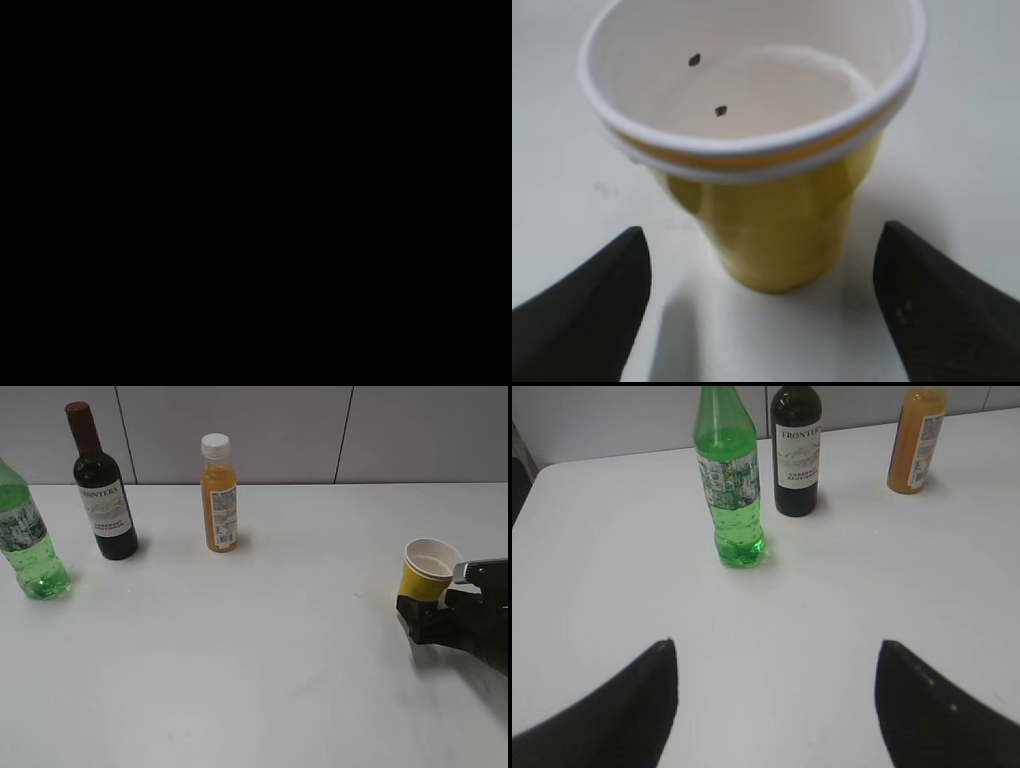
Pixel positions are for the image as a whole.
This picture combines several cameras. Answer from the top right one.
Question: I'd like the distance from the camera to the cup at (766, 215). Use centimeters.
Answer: around 8.1 cm

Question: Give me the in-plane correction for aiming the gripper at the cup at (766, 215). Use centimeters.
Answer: 0.0 cm to the right, 3.2 cm up

